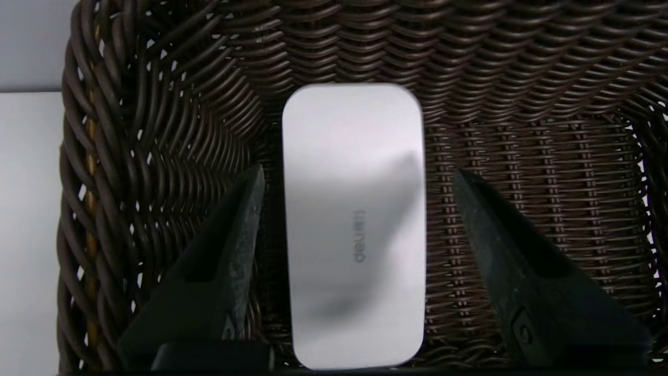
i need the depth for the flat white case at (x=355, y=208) 14.7 centimeters
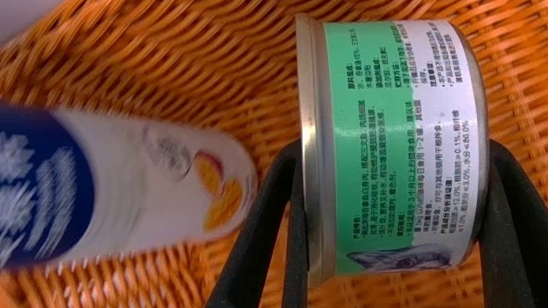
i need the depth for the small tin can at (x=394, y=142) 9.1 centimeters
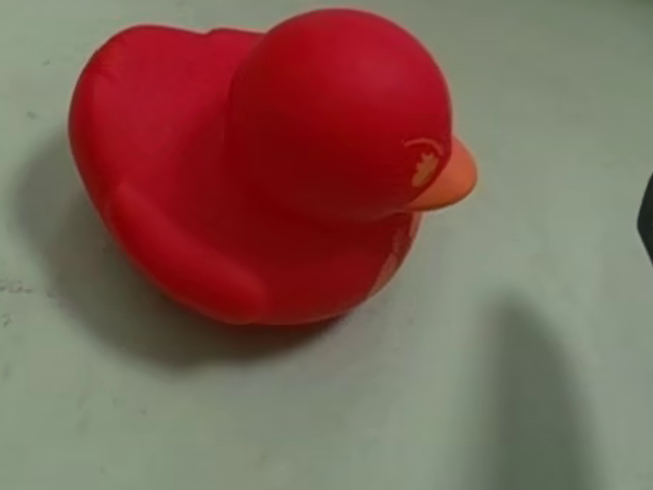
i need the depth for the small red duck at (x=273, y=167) 11.6 centimeters
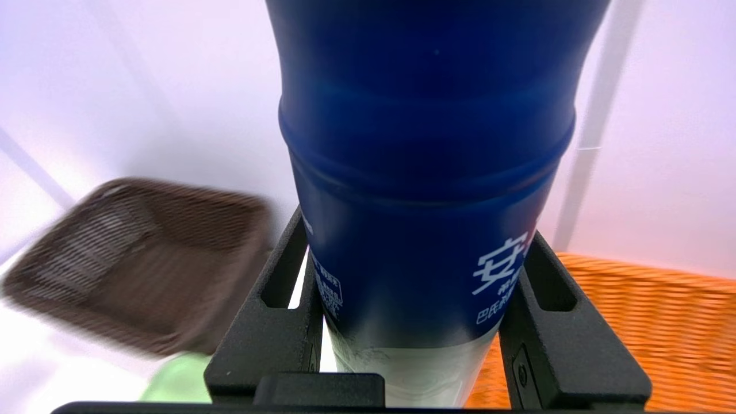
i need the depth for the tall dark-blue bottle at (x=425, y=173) 5.0 centimeters
